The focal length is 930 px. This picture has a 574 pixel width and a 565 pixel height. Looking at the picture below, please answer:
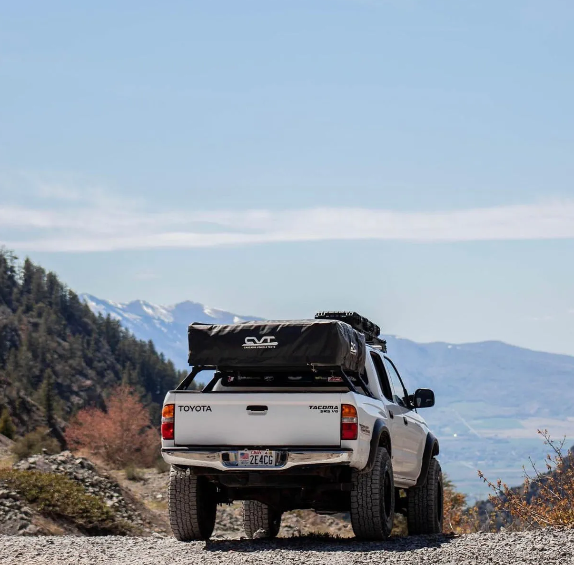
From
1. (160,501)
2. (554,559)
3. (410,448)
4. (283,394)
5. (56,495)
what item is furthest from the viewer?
(160,501)

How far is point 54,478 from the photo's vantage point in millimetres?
25543

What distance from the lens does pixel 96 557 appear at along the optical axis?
8.70 metres

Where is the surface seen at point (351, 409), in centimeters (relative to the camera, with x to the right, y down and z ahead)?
(64, 125, 923)

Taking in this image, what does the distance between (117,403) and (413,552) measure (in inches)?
2526

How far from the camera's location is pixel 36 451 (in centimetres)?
3780

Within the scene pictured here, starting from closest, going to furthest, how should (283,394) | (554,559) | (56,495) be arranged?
1. (554,559)
2. (283,394)
3. (56,495)

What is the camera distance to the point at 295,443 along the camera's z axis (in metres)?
9.32

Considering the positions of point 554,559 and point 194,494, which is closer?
point 554,559

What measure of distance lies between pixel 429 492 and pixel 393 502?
2.01 metres

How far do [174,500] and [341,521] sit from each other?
32.6 m

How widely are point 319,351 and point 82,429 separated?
62579 mm

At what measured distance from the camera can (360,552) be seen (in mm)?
8602

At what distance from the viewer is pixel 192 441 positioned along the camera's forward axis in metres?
9.54

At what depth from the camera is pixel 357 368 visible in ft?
34.0

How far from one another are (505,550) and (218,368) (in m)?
3.71

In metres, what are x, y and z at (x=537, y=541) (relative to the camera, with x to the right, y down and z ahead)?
(2.37, 2.46, 8.81)

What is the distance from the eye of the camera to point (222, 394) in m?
9.47

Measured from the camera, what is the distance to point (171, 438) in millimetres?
9587

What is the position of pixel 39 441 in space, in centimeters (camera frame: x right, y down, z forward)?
(-1094, 704, 4127)

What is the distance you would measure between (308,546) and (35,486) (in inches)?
597

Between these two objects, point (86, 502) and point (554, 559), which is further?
point (86, 502)

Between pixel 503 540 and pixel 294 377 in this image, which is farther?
pixel 294 377
